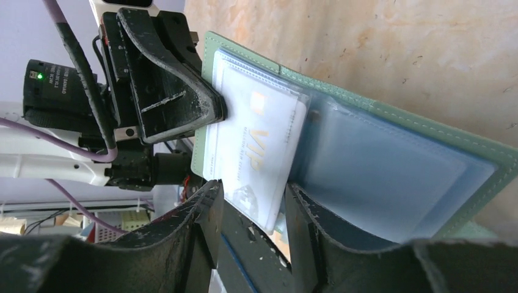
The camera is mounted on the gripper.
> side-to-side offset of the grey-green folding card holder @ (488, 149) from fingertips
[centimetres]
right by 8.7 centimetres
